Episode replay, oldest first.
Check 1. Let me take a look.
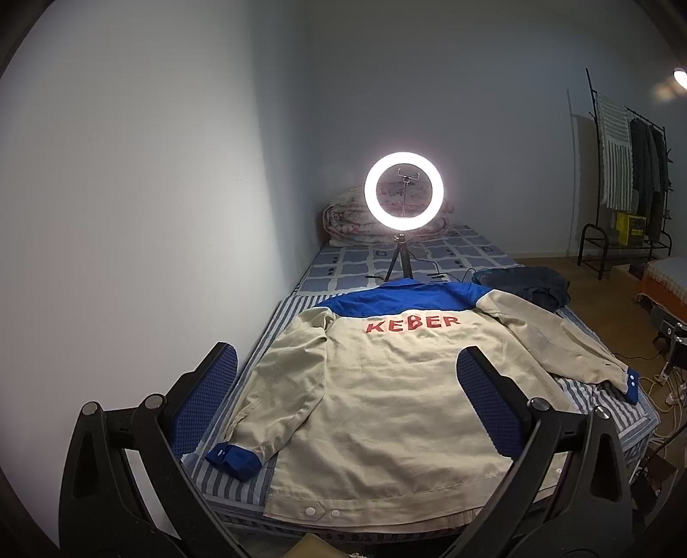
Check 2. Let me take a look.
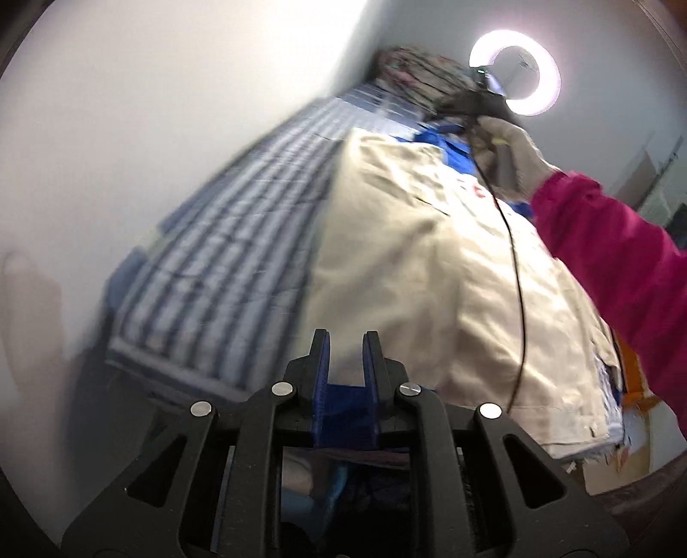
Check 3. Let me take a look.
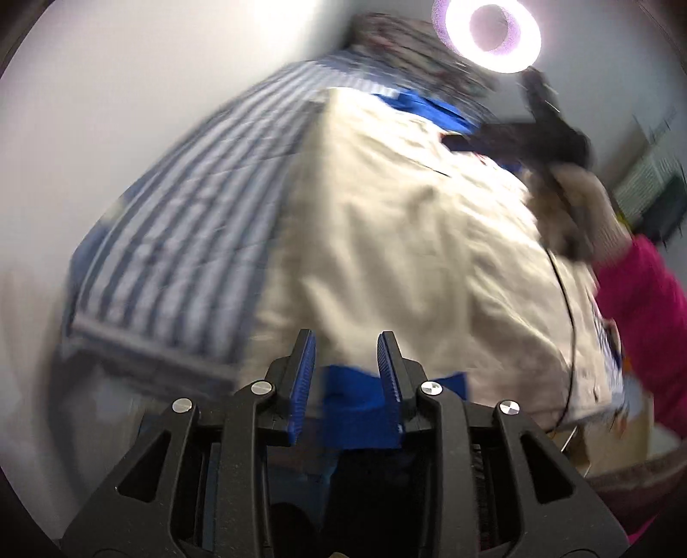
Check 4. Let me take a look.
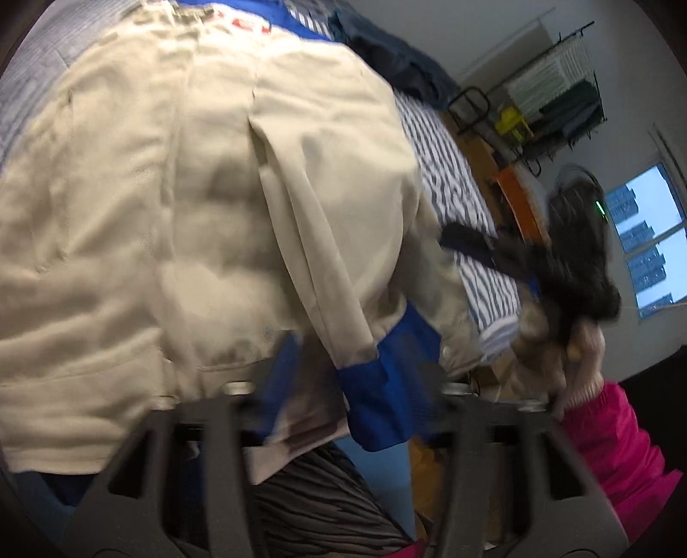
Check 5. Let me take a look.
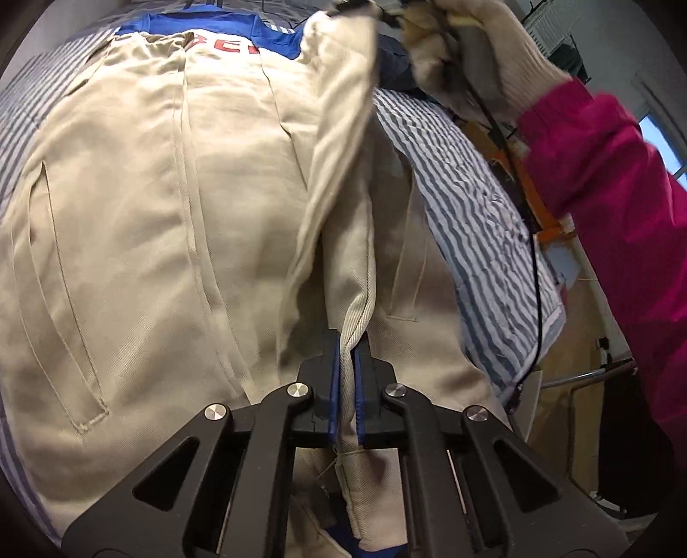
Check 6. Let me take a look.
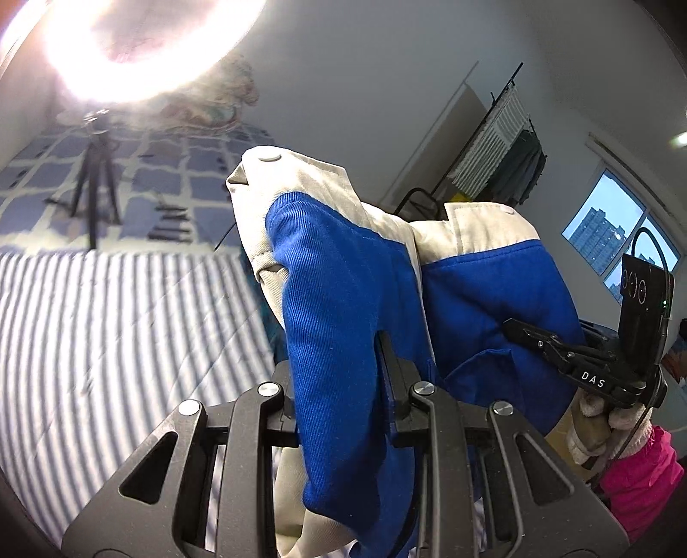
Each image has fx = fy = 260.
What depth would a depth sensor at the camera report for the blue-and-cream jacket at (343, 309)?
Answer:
8.8 cm
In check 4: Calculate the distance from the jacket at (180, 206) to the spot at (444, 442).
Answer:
16.8 cm
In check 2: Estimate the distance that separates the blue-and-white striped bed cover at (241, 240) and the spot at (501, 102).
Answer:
33.0 cm
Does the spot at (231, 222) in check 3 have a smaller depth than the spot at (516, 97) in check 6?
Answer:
yep
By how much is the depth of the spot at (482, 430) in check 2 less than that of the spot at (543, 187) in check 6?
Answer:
222.1 cm
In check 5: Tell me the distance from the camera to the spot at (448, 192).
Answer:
29.1 cm
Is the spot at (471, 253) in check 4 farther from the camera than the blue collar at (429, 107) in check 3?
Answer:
nope
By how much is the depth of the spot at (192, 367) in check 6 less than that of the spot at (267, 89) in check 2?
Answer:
7.8 cm
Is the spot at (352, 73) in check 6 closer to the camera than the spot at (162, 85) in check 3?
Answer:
nope
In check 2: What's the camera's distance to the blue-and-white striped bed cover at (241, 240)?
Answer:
22.2 cm
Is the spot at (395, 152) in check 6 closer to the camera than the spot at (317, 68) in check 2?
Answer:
nope
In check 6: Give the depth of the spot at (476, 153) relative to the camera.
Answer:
153.7 cm
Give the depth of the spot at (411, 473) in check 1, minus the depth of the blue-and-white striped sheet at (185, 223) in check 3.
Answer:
8.7 cm
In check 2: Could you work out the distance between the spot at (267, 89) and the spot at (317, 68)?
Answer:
21.4 cm
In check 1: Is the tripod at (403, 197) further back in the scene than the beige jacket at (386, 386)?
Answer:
yep
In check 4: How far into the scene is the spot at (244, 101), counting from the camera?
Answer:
18.3 cm
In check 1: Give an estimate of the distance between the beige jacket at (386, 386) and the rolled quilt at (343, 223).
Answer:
102.3 cm
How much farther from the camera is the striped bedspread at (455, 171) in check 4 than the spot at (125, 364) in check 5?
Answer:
34.0 cm
